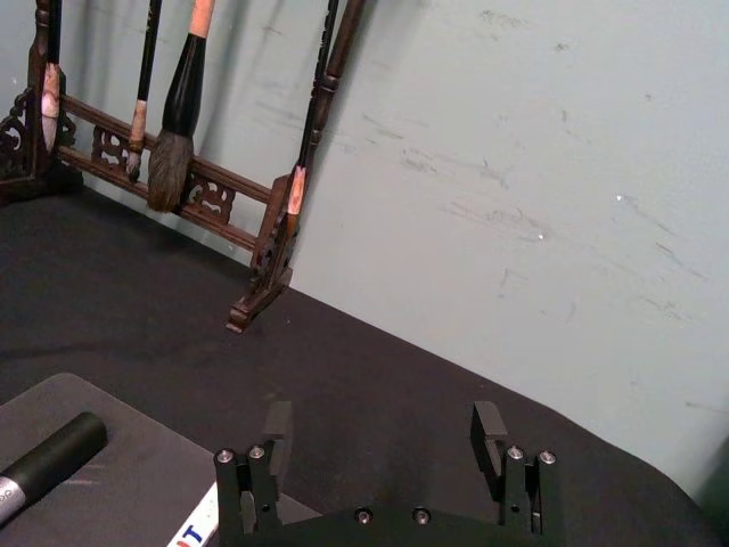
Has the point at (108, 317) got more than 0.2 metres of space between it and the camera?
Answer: yes
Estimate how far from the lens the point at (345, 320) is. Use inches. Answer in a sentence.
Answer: The range from the camera to the point at (345, 320) is 17.0 inches.
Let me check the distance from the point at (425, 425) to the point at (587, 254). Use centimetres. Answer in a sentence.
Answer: The Euclidean distance from the point at (425, 425) to the point at (587, 254) measures 18.8 centimetres.
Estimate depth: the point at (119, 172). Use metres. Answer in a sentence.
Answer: In this image, the depth of the point at (119, 172) is roughly 0.394 metres.
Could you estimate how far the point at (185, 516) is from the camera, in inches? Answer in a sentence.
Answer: The point at (185, 516) appears at a camera distance of 8.9 inches.
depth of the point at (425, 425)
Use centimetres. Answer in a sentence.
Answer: The camera is separated from the point at (425, 425) by 34.5 centimetres.
